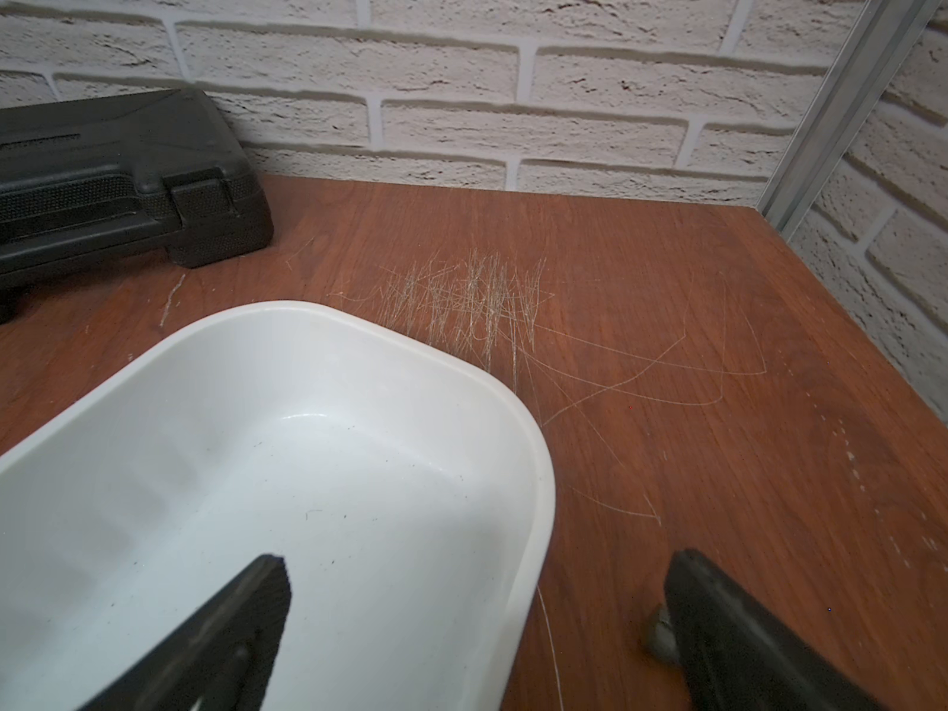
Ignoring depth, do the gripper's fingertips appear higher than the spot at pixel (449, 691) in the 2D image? yes
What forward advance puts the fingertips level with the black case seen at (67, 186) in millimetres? 203 millimeters
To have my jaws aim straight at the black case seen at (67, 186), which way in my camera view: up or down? up
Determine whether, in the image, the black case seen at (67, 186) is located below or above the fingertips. above
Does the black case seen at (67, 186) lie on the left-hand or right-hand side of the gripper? left
